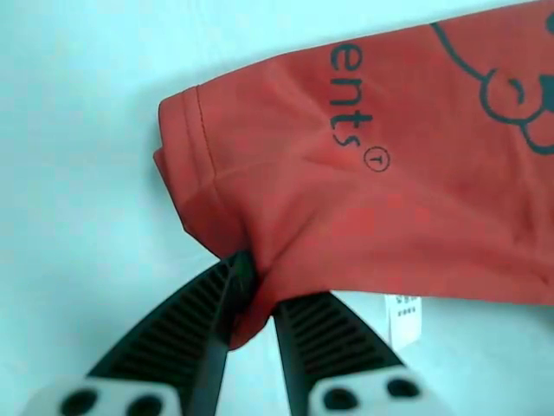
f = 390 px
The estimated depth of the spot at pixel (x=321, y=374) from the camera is 8.3 cm.
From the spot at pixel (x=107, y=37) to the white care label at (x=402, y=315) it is 19.2 cm.
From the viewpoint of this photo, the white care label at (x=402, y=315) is 20.8 cm away.
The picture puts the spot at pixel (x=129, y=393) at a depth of 7.2 cm.
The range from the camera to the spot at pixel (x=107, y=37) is 16.4 cm.
